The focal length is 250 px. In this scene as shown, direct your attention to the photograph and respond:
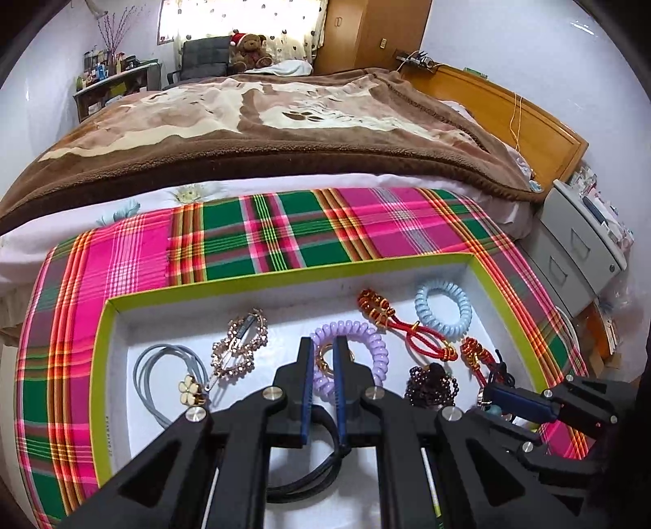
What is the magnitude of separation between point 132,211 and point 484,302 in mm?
427

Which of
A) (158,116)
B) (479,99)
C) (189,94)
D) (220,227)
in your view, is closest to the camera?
(220,227)

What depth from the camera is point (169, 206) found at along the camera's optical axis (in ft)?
0.948

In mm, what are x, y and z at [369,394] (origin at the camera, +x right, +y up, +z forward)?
(16, -38, 77)

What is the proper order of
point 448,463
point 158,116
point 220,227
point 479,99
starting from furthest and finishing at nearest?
point 479,99
point 158,116
point 220,227
point 448,463

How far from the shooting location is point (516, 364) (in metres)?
0.145

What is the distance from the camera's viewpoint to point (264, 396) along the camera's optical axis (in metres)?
0.077

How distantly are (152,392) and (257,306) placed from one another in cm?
8.8

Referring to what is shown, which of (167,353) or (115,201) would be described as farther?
(115,201)

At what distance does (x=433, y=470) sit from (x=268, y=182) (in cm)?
37.0

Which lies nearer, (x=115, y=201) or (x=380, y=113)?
(x=115, y=201)

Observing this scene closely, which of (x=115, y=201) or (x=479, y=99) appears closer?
(x=115, y=201)

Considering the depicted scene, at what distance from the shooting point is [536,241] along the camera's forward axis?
65.6 centimetres

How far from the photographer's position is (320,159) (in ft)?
1.183

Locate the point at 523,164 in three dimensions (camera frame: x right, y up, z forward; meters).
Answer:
(0.911, 0.524, 0.766)

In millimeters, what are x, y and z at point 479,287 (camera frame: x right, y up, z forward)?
(135, -7, 184)

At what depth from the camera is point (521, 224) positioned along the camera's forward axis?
0.599m

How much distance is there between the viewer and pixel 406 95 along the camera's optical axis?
1019 millimetres

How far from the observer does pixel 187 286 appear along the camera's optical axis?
12.8 centimetres

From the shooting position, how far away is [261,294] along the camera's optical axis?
0.487ft

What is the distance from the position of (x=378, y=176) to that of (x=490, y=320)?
1.026 ft

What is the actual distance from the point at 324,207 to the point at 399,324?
0.135 metres

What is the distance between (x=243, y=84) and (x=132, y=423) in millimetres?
1326
